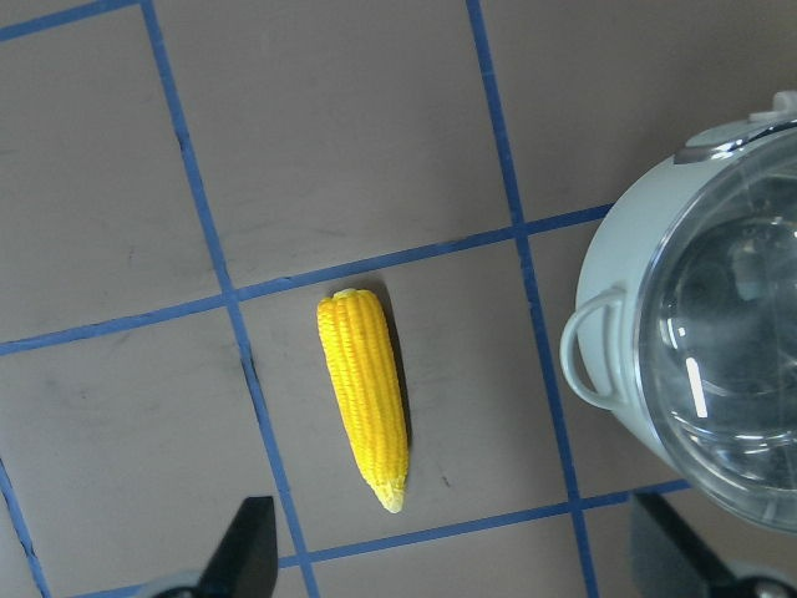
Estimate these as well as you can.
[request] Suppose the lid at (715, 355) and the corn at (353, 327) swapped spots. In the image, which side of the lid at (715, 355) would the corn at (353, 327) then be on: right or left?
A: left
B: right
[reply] B: right
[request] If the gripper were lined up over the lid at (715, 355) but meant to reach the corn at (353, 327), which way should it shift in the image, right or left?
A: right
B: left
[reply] B: left
